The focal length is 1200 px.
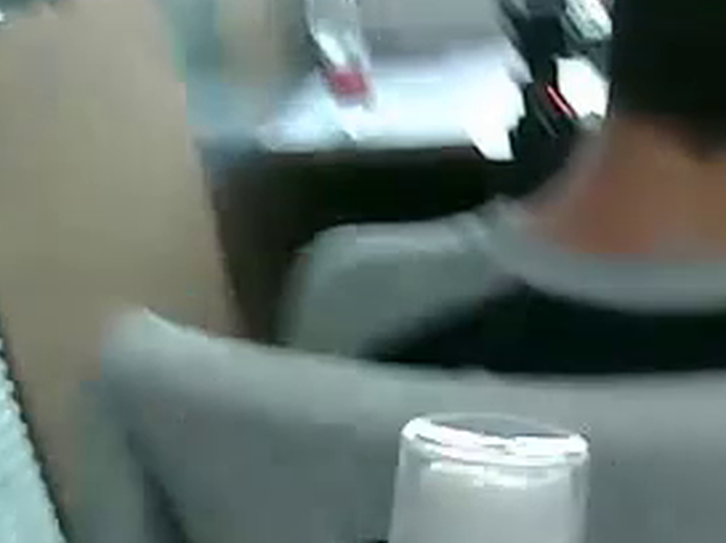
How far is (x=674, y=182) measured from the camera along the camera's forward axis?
539 millimetres

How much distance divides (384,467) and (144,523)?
0.464 feet

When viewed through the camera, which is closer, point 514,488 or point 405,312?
point 514,488

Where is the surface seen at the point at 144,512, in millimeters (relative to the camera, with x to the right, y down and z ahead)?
(-104, 116, 583)

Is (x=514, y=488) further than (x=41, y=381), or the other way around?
(x=41, y=381)

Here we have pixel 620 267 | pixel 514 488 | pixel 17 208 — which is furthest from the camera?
pixel 17 208

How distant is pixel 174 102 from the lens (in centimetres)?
114.2

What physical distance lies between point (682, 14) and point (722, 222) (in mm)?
99

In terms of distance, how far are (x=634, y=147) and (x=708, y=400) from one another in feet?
0.398

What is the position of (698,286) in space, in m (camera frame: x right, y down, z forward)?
(0.152, 0.006, 0.540)

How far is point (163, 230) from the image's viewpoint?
110.9 centimetres

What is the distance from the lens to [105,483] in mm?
585

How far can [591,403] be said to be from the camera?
0.514 meters

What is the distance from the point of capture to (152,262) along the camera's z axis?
108.2 centimetres

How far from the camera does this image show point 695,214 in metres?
0.541

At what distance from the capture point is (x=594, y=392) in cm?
51.9

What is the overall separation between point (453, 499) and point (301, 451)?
0.412 meters

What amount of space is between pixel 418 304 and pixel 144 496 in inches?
6.30

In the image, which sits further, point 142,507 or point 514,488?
point 142,507

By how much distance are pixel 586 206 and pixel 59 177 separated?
0.530m

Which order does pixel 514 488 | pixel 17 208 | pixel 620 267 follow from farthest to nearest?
1. pixel 17 208
2. pixel 620 267
3. pixel 514 488

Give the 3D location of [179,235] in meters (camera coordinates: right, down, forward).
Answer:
(-0.168, -0.032, 1.137)

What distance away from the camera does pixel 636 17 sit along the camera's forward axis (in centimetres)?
51.1
